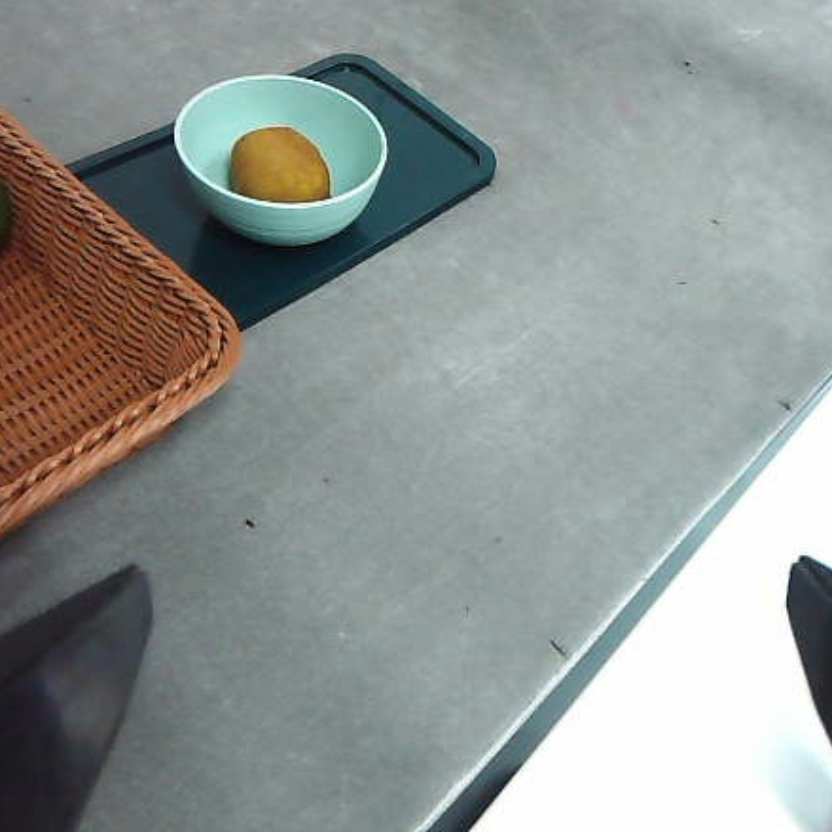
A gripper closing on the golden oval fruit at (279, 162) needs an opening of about 6 cm.
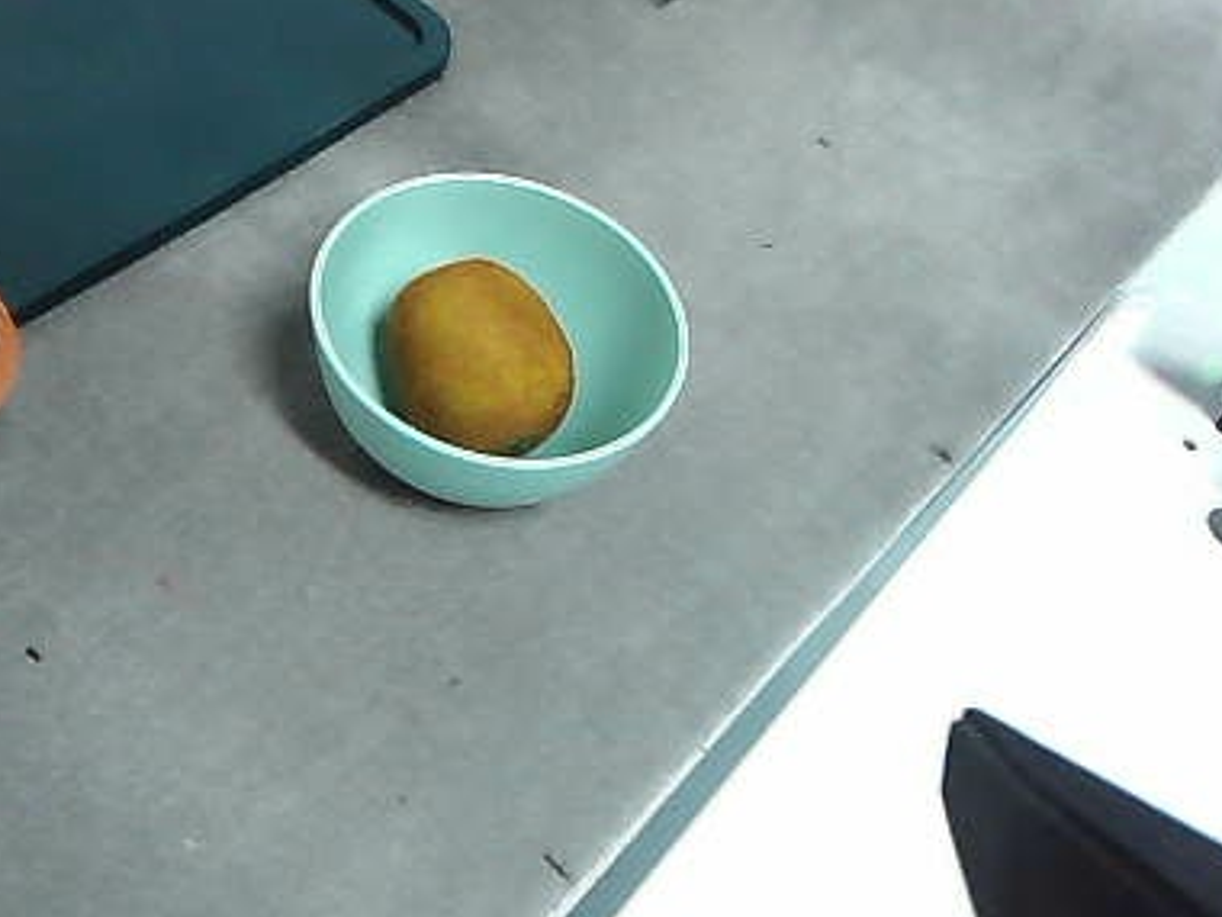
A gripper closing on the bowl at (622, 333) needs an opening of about 12 cm.
